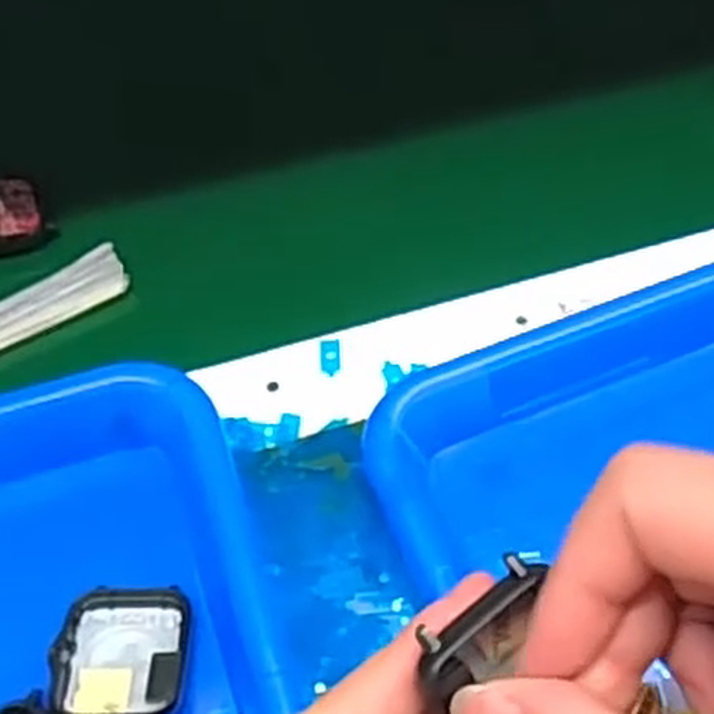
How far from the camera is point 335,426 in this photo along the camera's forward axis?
1.251 ft

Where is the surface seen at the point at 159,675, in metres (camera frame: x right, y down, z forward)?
(-0.060, 0.098, 0.326)

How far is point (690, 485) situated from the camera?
17.4 centimetres

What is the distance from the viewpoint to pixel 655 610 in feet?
0.642

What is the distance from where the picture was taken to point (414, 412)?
35.1 cm

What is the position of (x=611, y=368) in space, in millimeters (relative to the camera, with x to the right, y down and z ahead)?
(93, 4, 370)

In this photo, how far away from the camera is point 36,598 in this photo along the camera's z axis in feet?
1.156

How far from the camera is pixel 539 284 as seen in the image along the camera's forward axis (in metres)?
0.414

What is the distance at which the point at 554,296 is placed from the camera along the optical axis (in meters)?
0.408

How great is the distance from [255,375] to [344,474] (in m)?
0.054

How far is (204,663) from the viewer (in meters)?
0.325

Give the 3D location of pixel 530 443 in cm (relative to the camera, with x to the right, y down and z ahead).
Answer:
(6.3, 3.1, 36.9)

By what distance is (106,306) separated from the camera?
1.401 feet
